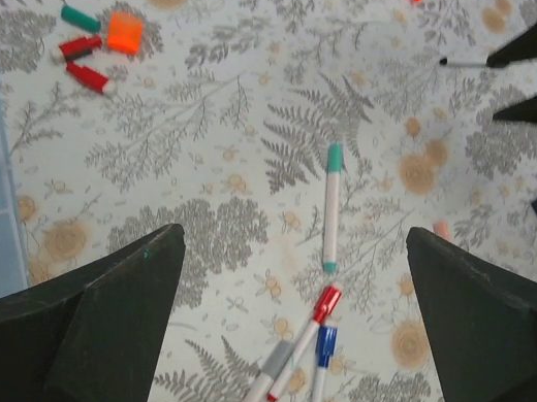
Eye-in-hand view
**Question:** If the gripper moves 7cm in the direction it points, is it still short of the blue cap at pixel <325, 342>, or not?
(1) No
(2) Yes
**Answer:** 1

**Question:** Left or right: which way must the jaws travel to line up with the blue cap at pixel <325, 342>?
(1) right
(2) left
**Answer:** 1

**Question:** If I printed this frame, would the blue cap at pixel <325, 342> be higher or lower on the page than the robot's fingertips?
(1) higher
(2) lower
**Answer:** 2

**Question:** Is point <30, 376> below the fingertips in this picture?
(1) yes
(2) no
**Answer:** 1

